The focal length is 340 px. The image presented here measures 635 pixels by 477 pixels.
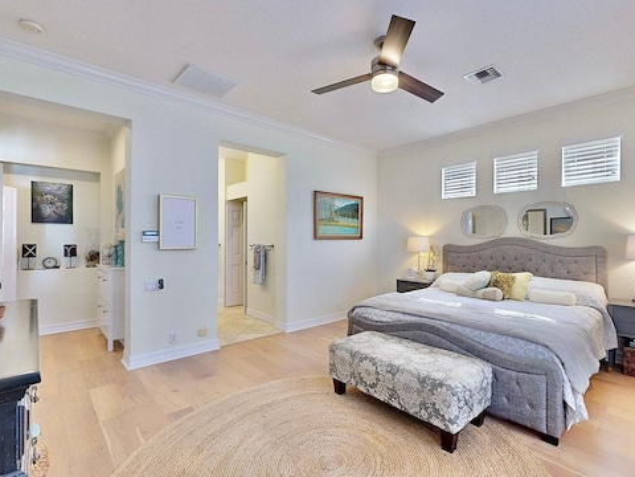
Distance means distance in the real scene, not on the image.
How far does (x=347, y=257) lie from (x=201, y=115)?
2.98 meters

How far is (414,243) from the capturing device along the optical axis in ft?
16.7

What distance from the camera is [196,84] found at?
3641 mm

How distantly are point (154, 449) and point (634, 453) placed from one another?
3.06 metres

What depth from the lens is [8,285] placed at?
4.79 m

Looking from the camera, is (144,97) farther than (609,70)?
Yes

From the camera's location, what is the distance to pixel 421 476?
1906mm

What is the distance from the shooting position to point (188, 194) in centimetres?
409

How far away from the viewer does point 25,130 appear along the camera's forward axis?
4996 millimetres

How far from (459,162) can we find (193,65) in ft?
12.0

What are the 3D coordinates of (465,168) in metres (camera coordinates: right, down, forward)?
(2.19, -1.02, 4.85)

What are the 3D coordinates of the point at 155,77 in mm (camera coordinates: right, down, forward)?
(-1565, -1583, 3584)

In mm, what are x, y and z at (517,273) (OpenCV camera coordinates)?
(2396, 417, 3848)

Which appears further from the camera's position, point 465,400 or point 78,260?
point 78,260

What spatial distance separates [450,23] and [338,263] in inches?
150

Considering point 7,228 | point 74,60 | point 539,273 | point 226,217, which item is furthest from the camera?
point 226,217

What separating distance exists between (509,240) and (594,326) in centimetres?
172

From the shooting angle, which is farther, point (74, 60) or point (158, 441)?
point (74, 60)

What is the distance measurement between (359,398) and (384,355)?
576 mm

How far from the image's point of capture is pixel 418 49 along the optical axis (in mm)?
2800

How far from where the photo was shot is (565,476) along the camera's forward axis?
5.99 ft

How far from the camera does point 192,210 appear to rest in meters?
4.10

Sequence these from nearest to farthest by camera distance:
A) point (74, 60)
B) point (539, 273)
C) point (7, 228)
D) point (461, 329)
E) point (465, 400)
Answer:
point (465, 400) → point (461, 329) → point (74, 60) → point (539, 273) → point (7, 228)
